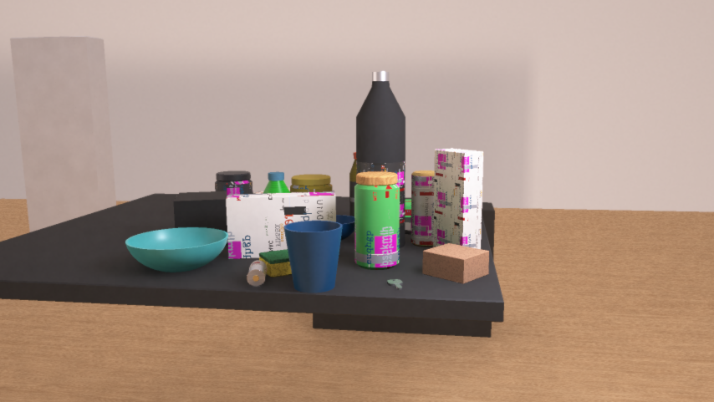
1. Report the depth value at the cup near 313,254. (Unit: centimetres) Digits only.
81.1
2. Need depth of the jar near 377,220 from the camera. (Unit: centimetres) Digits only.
91.8
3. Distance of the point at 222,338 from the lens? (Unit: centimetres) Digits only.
252.5
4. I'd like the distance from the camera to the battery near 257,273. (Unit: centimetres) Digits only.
85.4
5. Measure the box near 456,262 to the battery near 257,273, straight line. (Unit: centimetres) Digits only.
28.6
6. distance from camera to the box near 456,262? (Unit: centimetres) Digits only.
86.6
